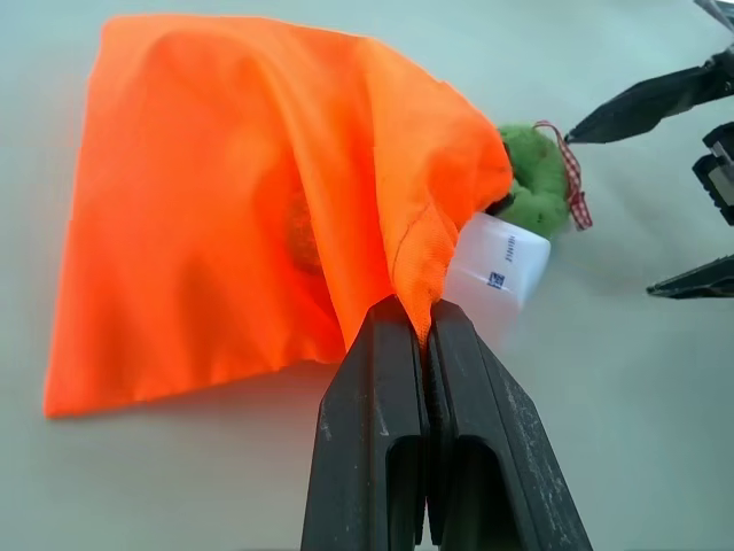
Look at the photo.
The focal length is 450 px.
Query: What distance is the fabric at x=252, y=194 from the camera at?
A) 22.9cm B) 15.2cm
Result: B
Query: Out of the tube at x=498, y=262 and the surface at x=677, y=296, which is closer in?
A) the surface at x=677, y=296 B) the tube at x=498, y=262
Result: B
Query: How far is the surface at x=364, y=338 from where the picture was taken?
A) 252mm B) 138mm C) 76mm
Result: C
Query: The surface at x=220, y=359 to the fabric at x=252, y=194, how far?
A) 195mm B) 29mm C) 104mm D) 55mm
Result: D
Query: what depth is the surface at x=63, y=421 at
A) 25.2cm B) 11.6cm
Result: B
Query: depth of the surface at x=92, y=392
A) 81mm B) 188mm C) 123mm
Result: C
